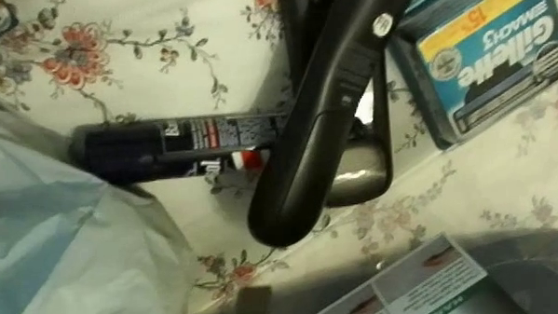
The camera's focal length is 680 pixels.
From this vantage point, how far off is the dark tube at (149, 150), in cm? Its depth is about 41.2 cm.
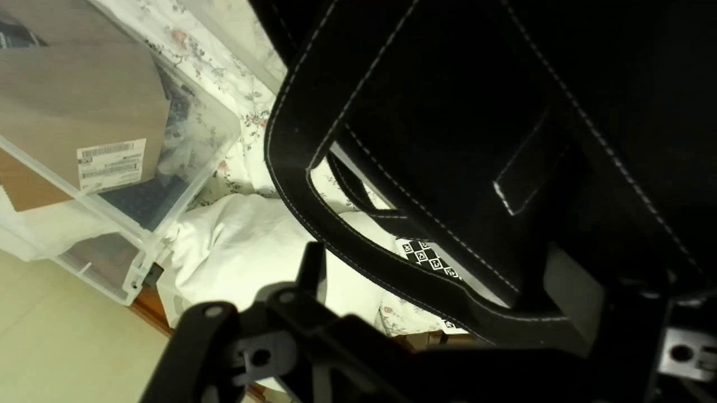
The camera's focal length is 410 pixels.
From this vantage point, how far off is the spot at (212, 102), in cm? Its depth is about 67.1 cm.
